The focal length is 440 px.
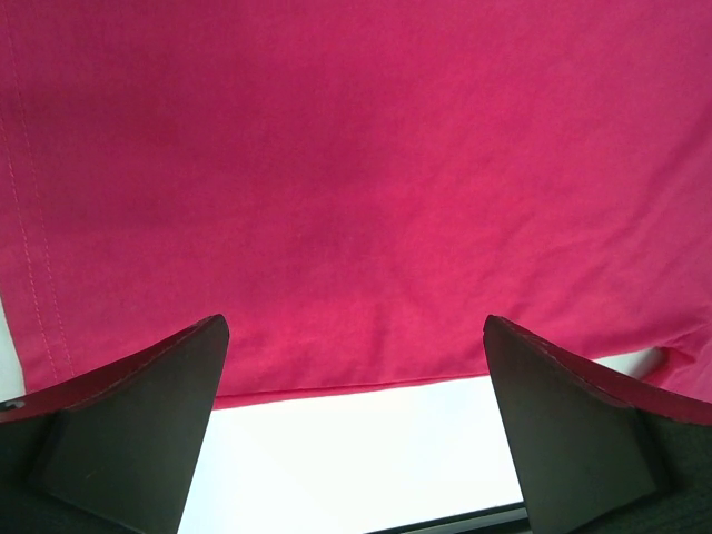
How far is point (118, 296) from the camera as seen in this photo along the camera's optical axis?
7.62 inches

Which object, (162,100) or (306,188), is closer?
(162,100)

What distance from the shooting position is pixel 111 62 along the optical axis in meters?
0.16

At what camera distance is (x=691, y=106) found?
0.23 m

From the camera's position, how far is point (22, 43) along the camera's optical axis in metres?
0.15

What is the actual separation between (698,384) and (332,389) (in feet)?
1.01

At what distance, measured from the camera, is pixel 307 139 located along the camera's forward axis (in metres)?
0.18

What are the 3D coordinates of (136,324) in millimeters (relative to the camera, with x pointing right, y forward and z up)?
(-99, 202, -21)

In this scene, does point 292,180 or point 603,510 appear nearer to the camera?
point 603,510

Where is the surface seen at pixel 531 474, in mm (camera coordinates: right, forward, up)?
(45, 108, -49)

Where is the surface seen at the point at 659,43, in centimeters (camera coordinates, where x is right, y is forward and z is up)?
(14.9, 20.5, 11.4)

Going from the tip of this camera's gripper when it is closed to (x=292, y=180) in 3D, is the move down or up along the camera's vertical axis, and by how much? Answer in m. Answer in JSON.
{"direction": "up", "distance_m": 0.060}

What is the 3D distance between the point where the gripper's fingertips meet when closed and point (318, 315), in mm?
78

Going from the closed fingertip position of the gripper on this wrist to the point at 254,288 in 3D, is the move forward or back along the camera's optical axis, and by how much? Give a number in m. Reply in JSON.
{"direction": "forward", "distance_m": 0.060}

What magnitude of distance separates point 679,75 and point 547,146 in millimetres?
79

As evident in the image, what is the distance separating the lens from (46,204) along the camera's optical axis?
169 mm

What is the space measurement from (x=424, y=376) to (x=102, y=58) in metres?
0.22

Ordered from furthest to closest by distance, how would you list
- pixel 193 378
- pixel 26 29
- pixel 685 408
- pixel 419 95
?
1. pixel 419 95
2. pixel 26 29
3. pixel 193 378
4. pixel 685 408

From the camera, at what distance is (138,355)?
107 mm

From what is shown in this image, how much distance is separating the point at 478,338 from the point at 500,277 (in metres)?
0.04

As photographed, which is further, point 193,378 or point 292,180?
point 292,180

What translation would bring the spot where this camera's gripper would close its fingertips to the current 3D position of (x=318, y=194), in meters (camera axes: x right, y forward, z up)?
(-0.013, 0.047, 0.055)

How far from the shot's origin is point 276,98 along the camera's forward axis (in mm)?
175

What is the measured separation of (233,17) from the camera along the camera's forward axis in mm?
159

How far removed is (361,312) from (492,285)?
0.253 ft

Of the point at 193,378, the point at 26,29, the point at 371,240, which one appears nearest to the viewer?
the point at 193,378

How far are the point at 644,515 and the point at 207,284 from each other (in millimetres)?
179
